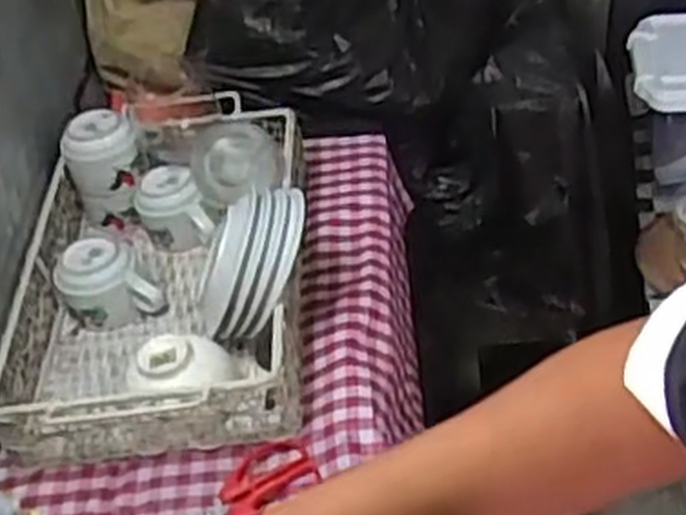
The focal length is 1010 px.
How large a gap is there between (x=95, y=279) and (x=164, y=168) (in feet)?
0.492

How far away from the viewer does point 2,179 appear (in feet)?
3.361

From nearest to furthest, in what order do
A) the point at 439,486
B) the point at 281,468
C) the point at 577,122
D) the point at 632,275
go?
the point at 439,486
the point at 281,468
the point at 577,122
the point at 632,275

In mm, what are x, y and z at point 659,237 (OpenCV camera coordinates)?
(472, -30, 1473)

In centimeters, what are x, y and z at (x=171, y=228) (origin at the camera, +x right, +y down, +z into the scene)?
(-17.5, -3.0, 108.1)

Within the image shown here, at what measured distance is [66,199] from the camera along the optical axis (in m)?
1.107

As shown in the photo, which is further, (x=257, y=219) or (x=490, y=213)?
(x=490, y=213)

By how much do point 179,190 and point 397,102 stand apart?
0.307 m

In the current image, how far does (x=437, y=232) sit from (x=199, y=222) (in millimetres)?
367

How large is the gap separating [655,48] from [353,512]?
129.3 centimetres

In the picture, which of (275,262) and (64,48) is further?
(64,48)

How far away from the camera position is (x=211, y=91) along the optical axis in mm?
1152

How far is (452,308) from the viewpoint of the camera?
142.0 cm

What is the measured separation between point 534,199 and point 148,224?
505mm

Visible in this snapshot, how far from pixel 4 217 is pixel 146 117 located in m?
0.193

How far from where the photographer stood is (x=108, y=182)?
3.593ft

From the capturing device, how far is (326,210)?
109.8 cm

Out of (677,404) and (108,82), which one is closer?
(677,404)

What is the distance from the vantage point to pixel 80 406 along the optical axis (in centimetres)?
85.8

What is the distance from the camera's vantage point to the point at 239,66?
3.844 feet

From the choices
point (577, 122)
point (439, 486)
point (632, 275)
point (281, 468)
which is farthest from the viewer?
point (632, 275)

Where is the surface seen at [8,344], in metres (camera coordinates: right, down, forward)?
(-0.294, 0.078, 0.941)

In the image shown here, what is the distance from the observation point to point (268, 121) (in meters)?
1.144
